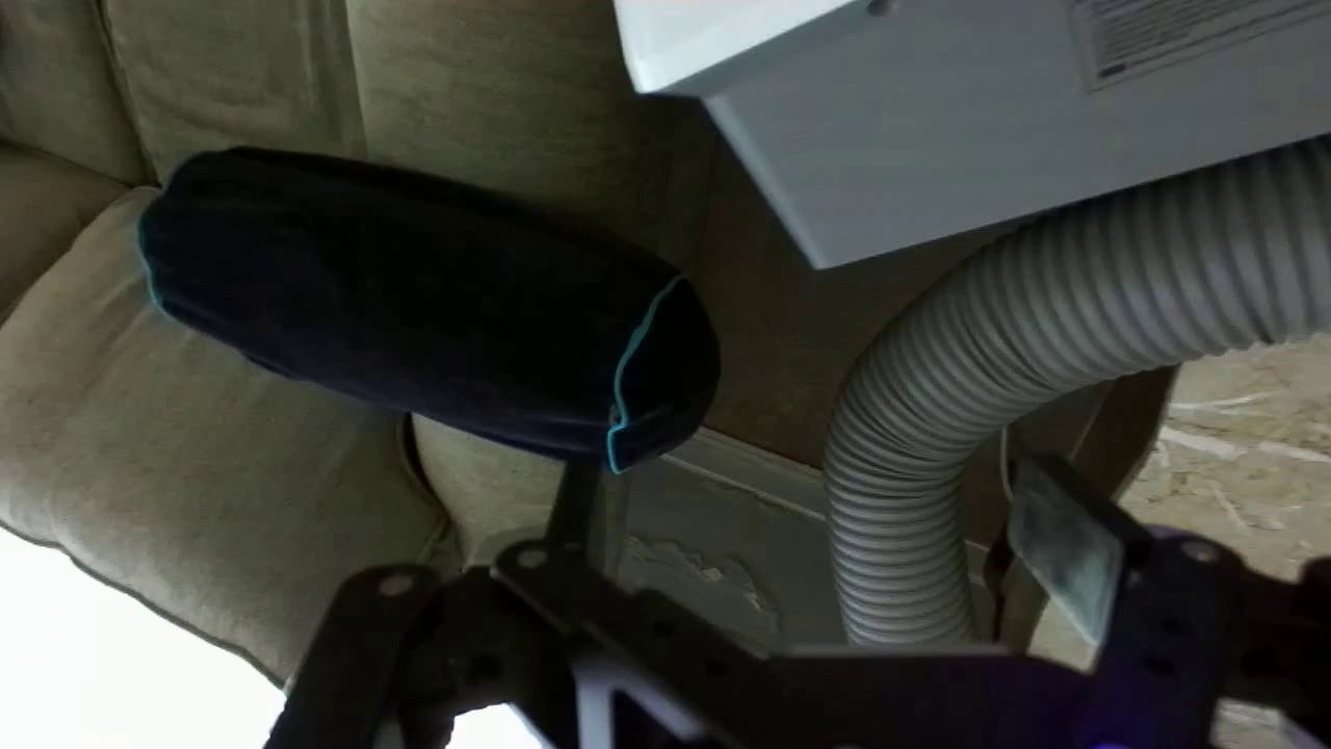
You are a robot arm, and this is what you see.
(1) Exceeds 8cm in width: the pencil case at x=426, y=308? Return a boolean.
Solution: true
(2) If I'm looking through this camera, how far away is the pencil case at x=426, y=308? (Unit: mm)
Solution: 481mm
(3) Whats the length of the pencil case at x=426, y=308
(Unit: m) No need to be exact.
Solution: 0.43m
